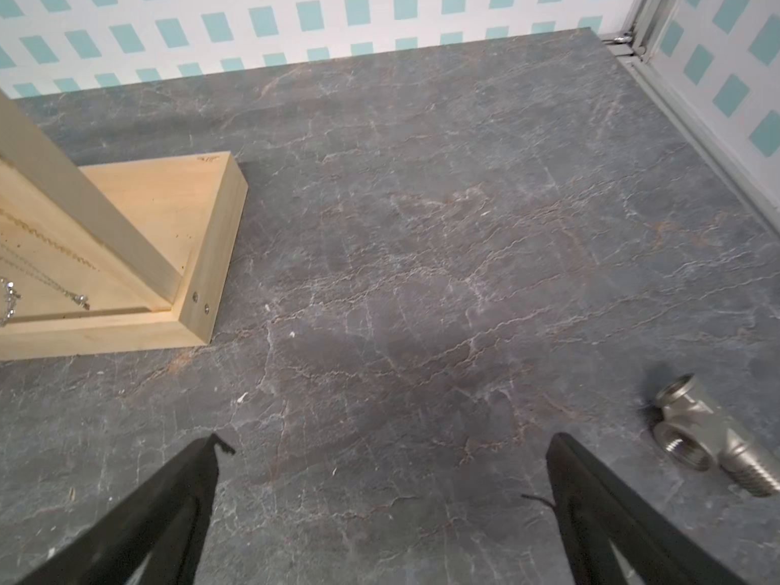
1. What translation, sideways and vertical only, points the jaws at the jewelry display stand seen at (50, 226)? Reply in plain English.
Move 15.8 cm left and 3.4 cm up to align with the jewelry display stand.
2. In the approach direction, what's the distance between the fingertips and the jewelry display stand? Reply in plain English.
8.9 cm forward.
